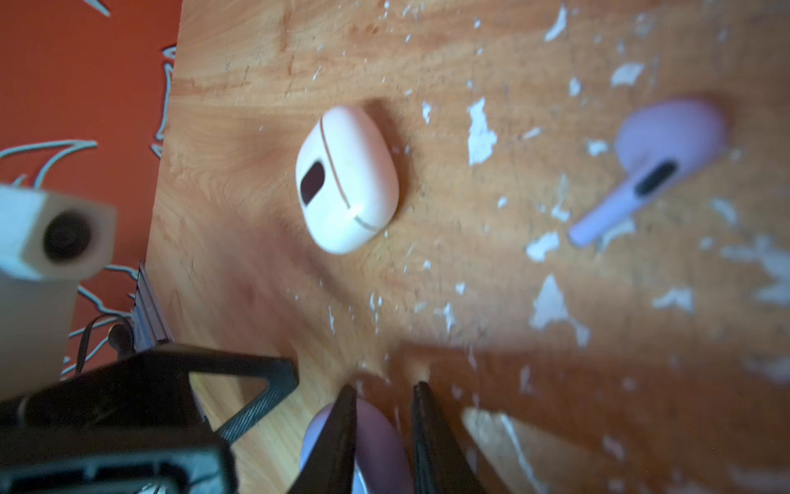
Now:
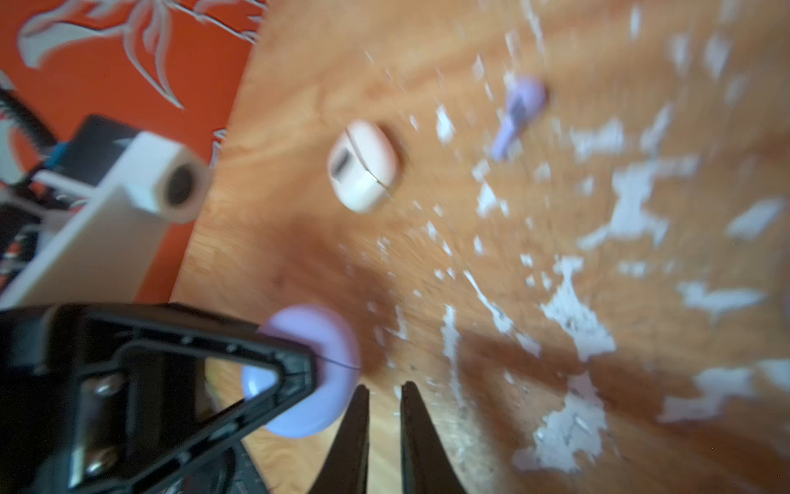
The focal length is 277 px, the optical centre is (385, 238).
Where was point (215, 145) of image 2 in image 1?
[168, 69]
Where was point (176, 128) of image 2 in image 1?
[110, 45]
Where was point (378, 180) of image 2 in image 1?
[365, 223]
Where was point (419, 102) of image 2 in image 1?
[438, 79]
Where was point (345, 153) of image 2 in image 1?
[318, 167]
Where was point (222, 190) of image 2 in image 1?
[180, 139]
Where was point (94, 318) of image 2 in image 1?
moved
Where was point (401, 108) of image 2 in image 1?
[408, 82]
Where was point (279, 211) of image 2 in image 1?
[243, 196]
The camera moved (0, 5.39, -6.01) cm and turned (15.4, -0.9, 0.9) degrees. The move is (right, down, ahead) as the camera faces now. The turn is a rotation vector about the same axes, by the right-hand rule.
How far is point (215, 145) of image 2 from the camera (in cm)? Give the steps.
In image 1: (168, 69)
Lens distortion: small, but non-square pixels can throw off triangulation
Depth ≈ 54.6 cm
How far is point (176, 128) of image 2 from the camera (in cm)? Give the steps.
In image 1: (110, 45)
Lens distortion: small, but non-square pixels can throw off triangulation
Depth ≈ 50.1 cm
